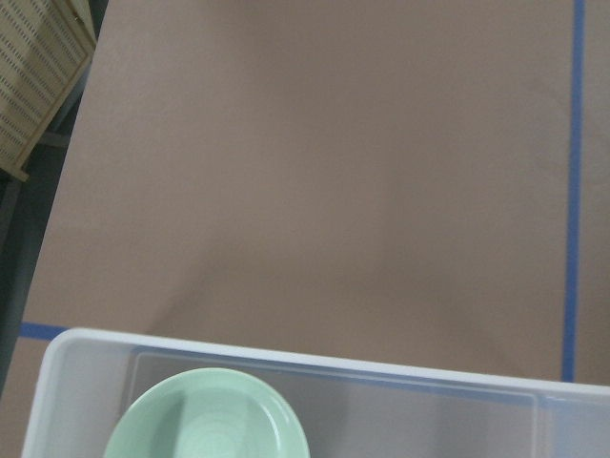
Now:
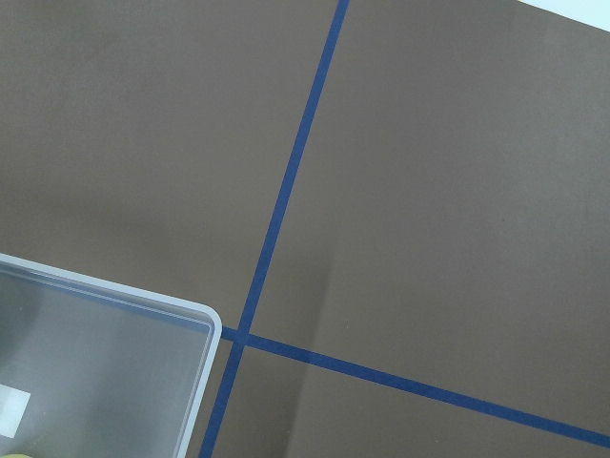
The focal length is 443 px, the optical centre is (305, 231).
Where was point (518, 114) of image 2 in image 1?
out of view
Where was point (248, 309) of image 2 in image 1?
[567, 371]
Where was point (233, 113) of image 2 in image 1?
[494, 151]
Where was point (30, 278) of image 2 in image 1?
[329, 373]
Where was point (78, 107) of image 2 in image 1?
[331, 168]
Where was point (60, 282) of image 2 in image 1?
[362, 373]
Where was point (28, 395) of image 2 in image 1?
out of view
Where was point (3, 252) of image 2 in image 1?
[292, 348]
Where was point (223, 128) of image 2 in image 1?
[487, 170]
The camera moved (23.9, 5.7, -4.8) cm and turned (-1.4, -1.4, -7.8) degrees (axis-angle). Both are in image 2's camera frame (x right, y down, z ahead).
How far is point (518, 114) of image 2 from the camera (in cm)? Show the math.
In image 1: out of view, so can't triangulate
Depth by eye ≈ 43.6 cm
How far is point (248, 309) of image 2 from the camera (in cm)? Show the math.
In image 1: (567, 371)
Lens distortion: small
With the camera's turn undone = (567, 371) rotated by (1.4, 1.4, 7.8) degrees = (559, 396)
Disparity in x = 559 − 248 = 311 px
Pixels from centre = 559 − 305 = 254 px
Depth = (focal length × move right − pixels from centre × move ahead) ÷ disparity = (443 × 23.9 − 254 × (-4.8)) ÷ 311 = (10587.7 − (-1219.2)) ÷ 311 = 11806.9 ÷ 311 = 38.0 cm
